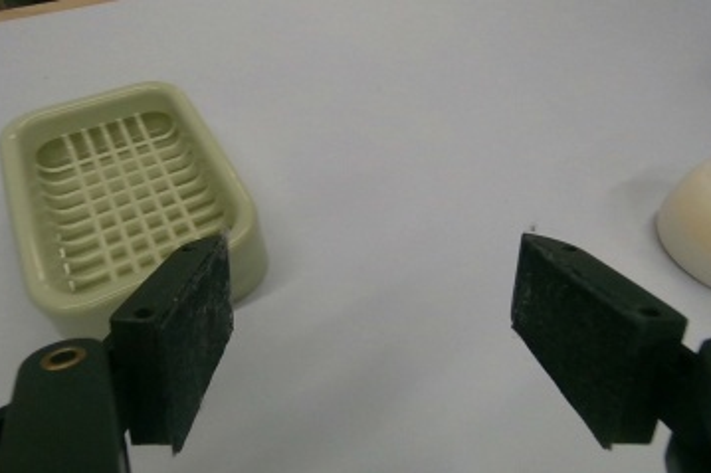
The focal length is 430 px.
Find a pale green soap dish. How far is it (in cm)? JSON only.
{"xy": [123, 183], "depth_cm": 19.7}
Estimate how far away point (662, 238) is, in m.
0.204
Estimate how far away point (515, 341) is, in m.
0.173
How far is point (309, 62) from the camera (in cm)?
29.6
